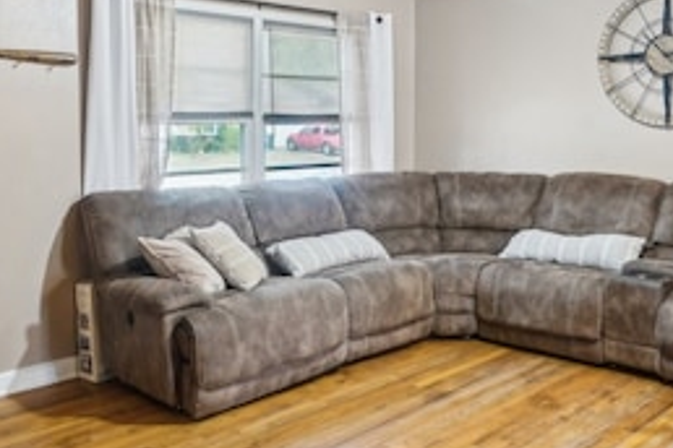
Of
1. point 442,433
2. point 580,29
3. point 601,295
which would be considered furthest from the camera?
point 580,29

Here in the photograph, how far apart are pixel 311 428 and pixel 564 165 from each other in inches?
109

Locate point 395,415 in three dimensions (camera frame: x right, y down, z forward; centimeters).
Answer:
(26, 83, 365)

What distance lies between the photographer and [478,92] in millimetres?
5725

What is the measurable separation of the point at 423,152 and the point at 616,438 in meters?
3.14

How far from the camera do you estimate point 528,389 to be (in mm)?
3989

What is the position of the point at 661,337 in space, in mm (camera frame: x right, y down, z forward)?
(1606, 537, 3987)

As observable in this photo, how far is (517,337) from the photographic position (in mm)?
4613

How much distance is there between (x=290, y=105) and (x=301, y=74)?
0.24 meters

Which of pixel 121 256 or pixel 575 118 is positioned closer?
pixel 121 256

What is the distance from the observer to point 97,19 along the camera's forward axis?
4004mm

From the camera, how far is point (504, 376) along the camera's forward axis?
418cm

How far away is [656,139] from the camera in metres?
4.87

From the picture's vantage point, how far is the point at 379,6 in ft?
18.7

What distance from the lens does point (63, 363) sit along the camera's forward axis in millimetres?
4137

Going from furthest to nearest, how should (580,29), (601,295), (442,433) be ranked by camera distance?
1. (580,29)
2. (601,295)
3. (442,433)

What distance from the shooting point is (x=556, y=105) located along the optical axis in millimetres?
5315

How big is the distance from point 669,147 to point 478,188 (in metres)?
1.27

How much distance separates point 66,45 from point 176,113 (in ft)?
2.68

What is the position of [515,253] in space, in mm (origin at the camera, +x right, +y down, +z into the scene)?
(1112, 163, 4940)

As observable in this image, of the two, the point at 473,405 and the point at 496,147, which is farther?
the point at 496,147

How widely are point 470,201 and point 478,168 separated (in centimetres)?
46

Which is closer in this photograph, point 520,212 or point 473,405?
point 473,405
